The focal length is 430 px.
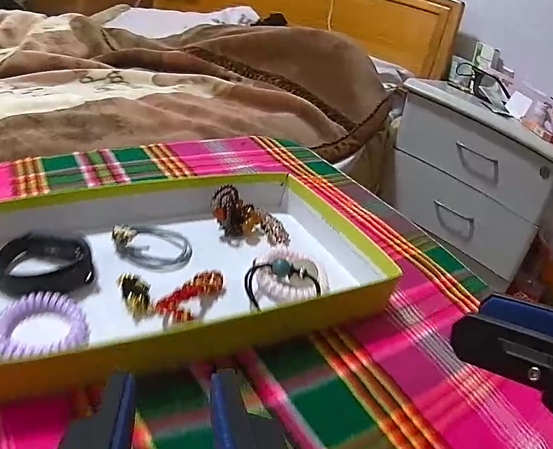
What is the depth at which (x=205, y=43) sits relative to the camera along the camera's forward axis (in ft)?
3.42

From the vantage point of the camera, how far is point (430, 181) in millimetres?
949

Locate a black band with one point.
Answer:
(41, 262)

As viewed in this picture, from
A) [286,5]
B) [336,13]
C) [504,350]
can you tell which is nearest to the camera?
[504,350]

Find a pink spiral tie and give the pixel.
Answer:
[285, 275]

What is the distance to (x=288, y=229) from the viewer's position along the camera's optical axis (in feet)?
1.20

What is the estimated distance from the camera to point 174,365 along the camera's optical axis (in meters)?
0.21

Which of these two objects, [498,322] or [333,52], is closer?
[498,322]

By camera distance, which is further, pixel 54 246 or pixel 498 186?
pixel 498 186

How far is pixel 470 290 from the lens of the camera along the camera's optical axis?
353 millimetres

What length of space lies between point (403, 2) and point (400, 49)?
0.16 meters

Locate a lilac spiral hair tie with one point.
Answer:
(40, 326)

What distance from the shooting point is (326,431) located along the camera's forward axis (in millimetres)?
202

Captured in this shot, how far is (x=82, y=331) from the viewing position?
0.697ft

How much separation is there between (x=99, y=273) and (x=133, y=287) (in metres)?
0.04

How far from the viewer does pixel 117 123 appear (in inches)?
26.69

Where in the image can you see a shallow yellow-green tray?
(110, 362)

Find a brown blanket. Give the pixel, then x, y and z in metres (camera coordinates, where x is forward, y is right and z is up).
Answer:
(41, 97), at (0.718, -0.439, 0.261)

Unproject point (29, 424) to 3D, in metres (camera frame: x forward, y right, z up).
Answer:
(0.159, -0.111, -0.093)

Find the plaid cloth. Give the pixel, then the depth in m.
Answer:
(391, 396), 0.232 m

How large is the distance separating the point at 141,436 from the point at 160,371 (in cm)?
4.1

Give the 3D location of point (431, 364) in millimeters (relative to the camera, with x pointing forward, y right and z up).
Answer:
(264, 107, -88)

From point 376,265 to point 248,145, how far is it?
0.27 m
